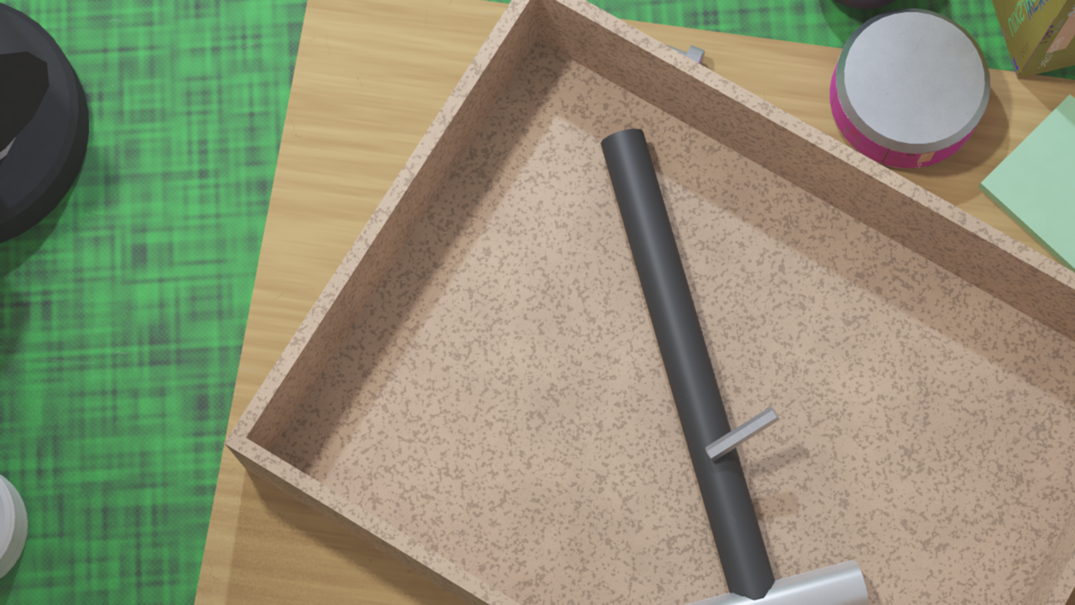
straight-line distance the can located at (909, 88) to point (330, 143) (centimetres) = 32
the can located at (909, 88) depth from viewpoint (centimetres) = 110
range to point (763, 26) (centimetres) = 115
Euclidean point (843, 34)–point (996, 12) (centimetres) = 9
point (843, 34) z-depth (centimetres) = 115
